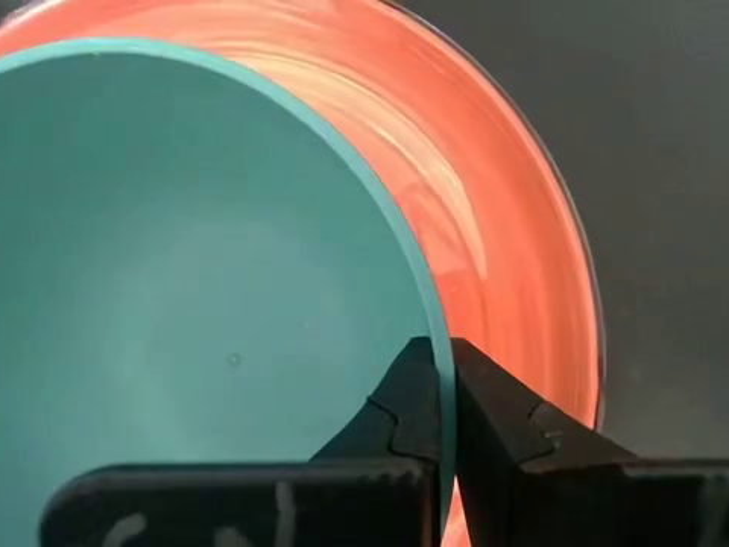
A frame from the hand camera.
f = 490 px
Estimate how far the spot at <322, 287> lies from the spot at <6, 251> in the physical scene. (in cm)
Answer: 8.4
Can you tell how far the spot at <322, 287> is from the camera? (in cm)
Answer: 13.2
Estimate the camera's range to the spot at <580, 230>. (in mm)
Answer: 173
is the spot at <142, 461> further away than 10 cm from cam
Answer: Yes
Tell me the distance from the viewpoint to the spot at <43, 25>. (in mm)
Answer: 183
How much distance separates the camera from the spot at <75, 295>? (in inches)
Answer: 5.7
